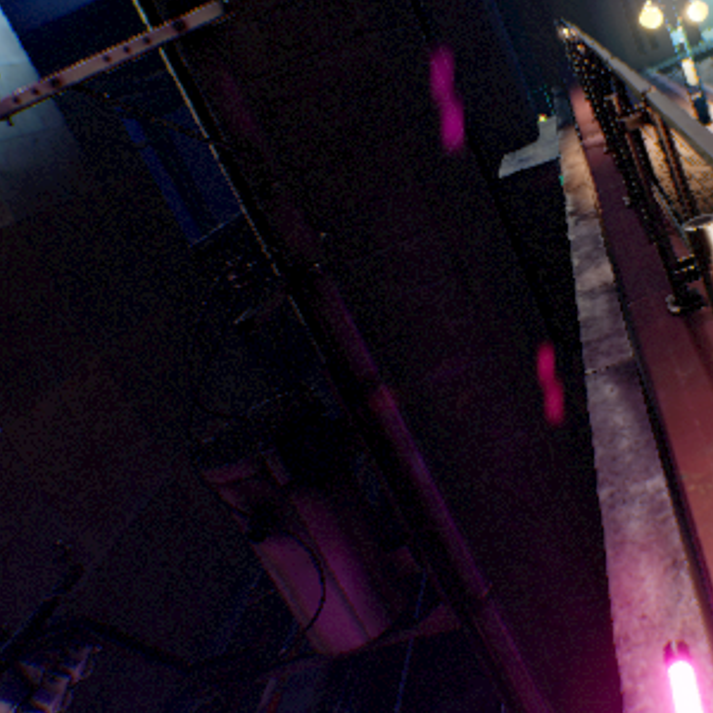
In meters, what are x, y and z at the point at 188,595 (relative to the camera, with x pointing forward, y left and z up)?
(17.29, 3.18, -4.74)

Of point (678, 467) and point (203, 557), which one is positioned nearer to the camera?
point (678, 467)

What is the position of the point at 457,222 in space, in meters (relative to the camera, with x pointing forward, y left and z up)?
(6.41, -0.89, 1.17)

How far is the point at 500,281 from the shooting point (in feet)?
23.9

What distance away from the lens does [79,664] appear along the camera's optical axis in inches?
266

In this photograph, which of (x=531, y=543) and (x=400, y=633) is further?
(x=531, y=543)

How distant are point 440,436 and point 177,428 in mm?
12484

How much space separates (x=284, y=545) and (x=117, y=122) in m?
21.5

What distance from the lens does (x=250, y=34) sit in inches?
227

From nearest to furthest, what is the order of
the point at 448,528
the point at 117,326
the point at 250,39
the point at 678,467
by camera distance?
the point at 678,467, the point at 448,528, the point at 250,39, the point at 117,326

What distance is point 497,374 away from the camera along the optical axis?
6.57 meters

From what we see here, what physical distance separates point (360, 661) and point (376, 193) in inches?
465

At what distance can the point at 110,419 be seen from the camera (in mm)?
16757

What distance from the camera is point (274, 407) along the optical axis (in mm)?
5585

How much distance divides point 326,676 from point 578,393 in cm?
847

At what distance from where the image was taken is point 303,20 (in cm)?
562

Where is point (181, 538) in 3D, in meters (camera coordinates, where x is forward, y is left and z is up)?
(17.60, 3.42, -3.67)

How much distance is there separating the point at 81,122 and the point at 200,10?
20167mm

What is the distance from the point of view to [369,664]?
51.8 feet

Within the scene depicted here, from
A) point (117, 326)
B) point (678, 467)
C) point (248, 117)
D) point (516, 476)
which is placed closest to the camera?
point (678, 467)

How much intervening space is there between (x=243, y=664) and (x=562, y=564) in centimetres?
291

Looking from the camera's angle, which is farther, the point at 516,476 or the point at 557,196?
the point at 557,196

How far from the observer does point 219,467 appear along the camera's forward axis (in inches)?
201
